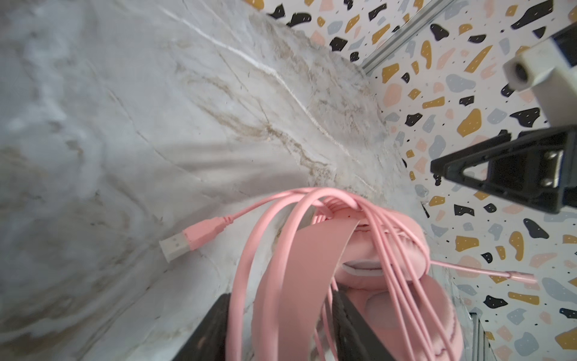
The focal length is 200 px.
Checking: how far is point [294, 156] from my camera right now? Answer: Roughly 25.9cm.
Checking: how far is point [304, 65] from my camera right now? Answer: Roughly 36.2cm.
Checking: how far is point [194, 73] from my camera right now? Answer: Roughly 20.3cm.
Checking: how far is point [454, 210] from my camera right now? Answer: Roughly 55.6cm.
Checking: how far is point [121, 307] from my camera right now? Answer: Roughly 11.6cm.
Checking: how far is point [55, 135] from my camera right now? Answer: Roughly 12.3cm.
